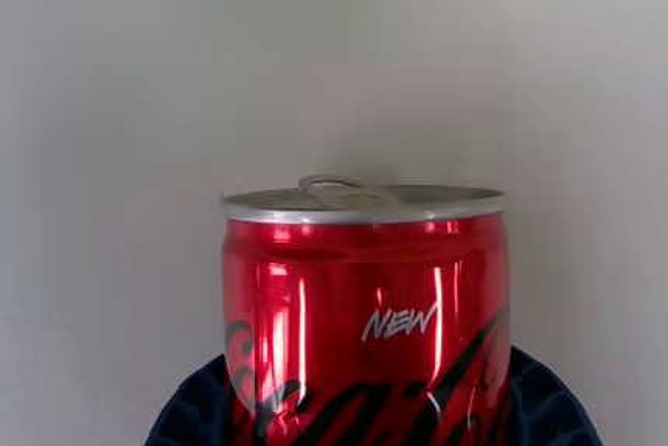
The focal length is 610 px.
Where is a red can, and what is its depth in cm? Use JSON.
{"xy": [368, 372], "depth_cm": 10.8}
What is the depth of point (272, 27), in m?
0.143
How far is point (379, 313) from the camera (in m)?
0.109
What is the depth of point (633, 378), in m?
0.145
